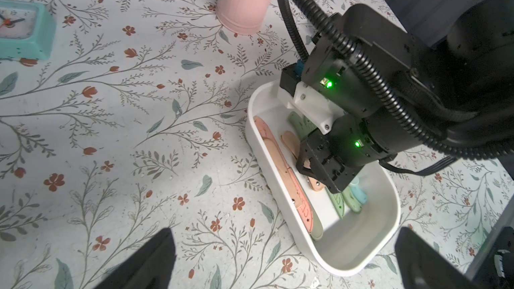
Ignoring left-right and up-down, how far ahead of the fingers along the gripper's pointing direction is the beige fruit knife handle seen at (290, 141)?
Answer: 24.1 centimetres
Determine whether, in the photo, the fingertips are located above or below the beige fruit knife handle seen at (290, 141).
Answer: below
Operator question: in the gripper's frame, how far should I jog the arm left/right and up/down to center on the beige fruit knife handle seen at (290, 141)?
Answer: right 1.0 centimetres / down 11.7 centimetres
